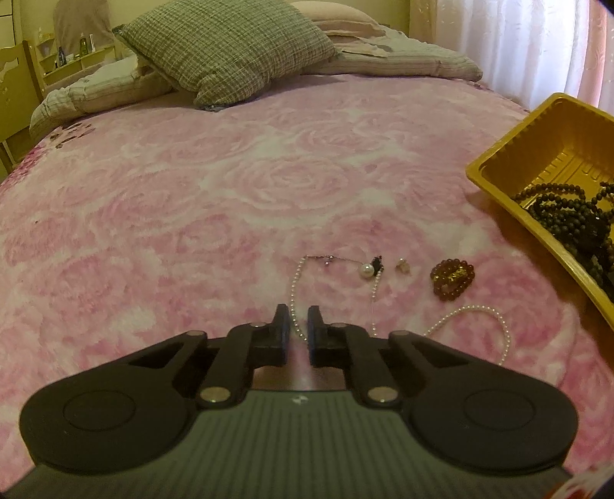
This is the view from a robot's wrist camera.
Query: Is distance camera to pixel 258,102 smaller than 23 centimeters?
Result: No.
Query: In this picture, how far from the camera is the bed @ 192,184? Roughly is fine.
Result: 28 centimeters.
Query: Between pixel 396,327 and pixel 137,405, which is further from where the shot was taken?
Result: Pixel 396,327.
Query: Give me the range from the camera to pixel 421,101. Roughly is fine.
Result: 57 centimeters.
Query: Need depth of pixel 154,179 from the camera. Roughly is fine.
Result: 30 centimeters.
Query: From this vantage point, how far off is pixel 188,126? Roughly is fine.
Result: 43 centimeters.
